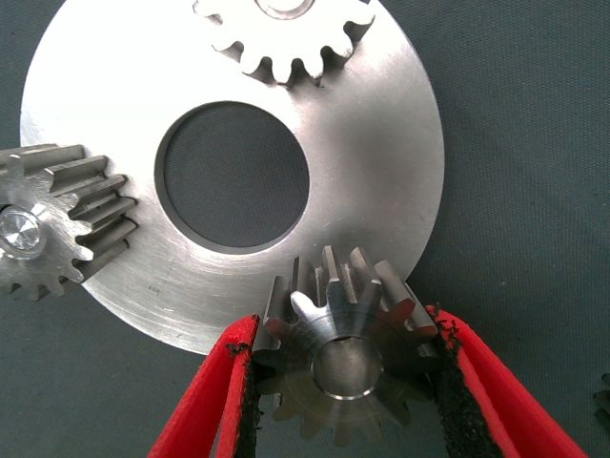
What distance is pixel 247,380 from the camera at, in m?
0.073 metres
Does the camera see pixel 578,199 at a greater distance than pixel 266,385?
yep
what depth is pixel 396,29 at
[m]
0.109 metres
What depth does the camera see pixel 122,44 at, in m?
0.110 metres
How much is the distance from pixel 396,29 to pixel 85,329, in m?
0.157 metres
